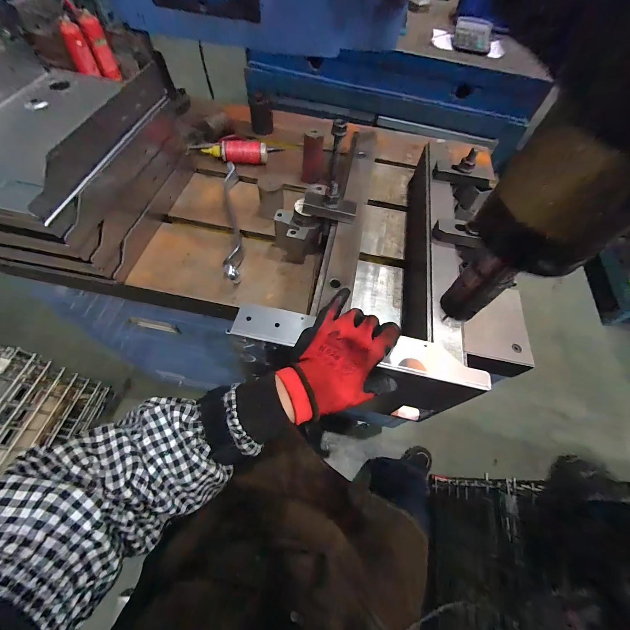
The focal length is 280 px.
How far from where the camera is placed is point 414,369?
0.31 metres

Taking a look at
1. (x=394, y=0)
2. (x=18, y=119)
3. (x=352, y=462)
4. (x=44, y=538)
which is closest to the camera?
(x=44, y=538)

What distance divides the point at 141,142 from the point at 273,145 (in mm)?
336

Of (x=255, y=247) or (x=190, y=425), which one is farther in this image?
(x=255, y=247)

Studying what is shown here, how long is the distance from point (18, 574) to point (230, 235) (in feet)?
1.43

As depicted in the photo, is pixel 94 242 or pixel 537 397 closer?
pixel 94 242

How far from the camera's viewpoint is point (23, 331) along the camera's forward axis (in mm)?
716

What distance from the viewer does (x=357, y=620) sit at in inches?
15.22

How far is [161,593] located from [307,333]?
0.38m

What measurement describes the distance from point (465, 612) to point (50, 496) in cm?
58.8

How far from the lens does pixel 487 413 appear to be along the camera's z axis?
3.884 feet

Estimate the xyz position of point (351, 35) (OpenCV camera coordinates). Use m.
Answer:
(0.068, -0.528, 0.523)

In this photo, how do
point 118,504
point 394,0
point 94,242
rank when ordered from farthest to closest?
point 394,0 → point 94,242 → point 118,504

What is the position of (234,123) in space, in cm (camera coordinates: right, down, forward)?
(-19.0, -45.3, 65.3)

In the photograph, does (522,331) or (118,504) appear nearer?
(118,504)

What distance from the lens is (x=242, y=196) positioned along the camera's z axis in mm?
550

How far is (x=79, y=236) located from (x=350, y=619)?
2.071 ft

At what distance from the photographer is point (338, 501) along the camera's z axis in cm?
58.4

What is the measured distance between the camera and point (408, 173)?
0.63 m

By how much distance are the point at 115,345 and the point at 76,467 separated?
36.91 inches

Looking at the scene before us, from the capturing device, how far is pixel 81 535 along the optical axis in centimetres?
18.6

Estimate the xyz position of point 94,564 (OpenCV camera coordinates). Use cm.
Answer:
(-14.8, 16.8, 18.7)

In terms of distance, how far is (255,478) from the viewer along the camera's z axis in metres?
0.53
